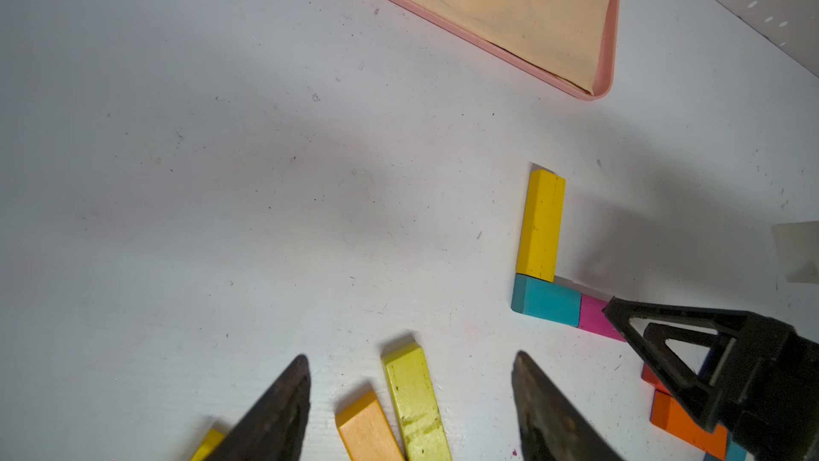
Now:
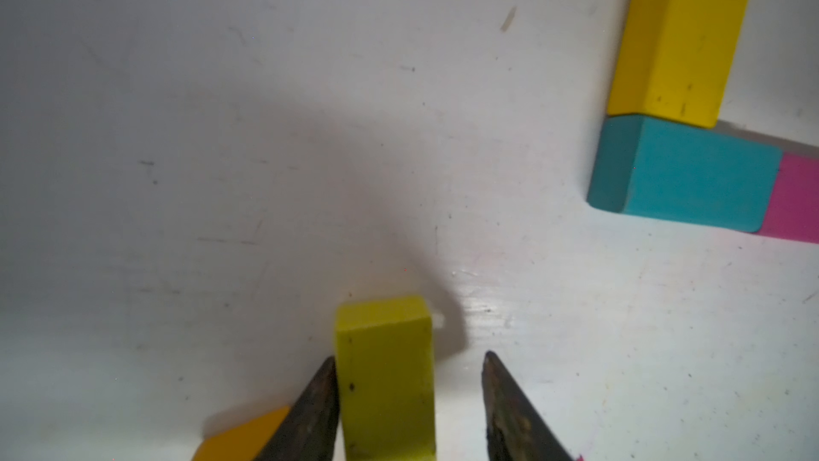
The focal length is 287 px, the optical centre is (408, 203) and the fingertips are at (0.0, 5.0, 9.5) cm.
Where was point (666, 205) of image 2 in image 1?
[538, 311]
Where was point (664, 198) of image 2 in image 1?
[537, 308]
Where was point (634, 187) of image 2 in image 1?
[526, 303]
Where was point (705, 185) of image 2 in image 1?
[552, 304]
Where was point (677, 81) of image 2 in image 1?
[537, 264]
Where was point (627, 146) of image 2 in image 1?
[522, 286]
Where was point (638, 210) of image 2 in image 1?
[530, 313]
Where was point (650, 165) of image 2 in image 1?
[530, 295]
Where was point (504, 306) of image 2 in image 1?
[477, 354]
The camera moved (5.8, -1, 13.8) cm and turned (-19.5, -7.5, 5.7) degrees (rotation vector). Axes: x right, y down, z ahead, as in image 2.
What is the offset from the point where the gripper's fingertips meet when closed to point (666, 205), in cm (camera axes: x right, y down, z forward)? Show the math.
In image 1: (538, 311)
Lens distortion: small
Without the rotation = (538, 311) rotated by (19.5, 7.5, -5.7) degrees = (583, 197)
Shift in x = 583 − 666 = -83 px
Pixels from centre = 583 − 408 = 175 px
Depth = (focal length × move right − pixels from centre × move ahead) ÷ shift = (287 × 5.8 − 175 × 13.8) ÷ (-83) = (1664.6 − 2415) ÷ (-83) = -750.4 ÷ (-83) = 9.0 cm
Right of the camera = (x − centre x) × depth ÷ focal length = (666 − 408) × 9.0 ÷ 287 = 8.1 cm
Down from the camera = (y − centre y) × depth ÷ focal length = (205 − 203) × 9.0 ÷ 287 = 0.1 cm
From the fingertips = (right, down, depth) − fingertips = (8.1, 0.1, 9.0) − (0.0, 5.0, 9.5) = (8.1, -4.9, -0.5) cm
Between the fingers? no
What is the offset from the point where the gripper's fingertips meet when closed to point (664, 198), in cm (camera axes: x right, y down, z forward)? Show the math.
In image 1: (537, 308)
Lens distortion: small
Without the rotation = (537, 308) rotated by (19.5, 7.5, -5.7) degrees = (582, 194)
Shift in x = 582 − 664 = -82 px
Pixels from centre = 582 − 408 = 174 px
Depth = (focal length × move right − pixels from centre × move ahead) ÷ shift = (287 × 5.8 − 174 × 13.8) ÷ (-82) = (1664.6 − 2401.2) ÷ (-82) = -736.6 ÷ (-82) = 9.0 cm
Right of the camera = (x − centre x) × depth ÷ focal length = (664 − 408) × 9.0 ÷ 287 = 8.0 cm
Down from the camera = (y − centre y) × depth ÷ focal length = (198 − 203) × 9.0 ÷ 287 = -0.2 cm
From the fingertips = (right, down, depth) − fingertips = (8.0, -0.2, 9.0) − (0.0, 5.0, 9.5) = (8.0, -5.2, -0.5) cm
Between the fingers? no
